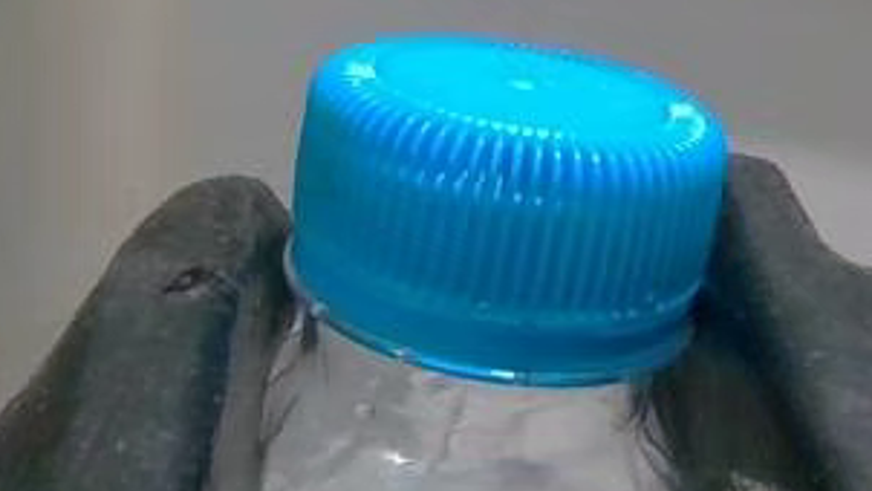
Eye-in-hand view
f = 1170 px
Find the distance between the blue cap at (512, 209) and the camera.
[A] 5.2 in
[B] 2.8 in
[B] 2.8 in
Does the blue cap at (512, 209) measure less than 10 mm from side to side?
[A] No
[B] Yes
[A] No
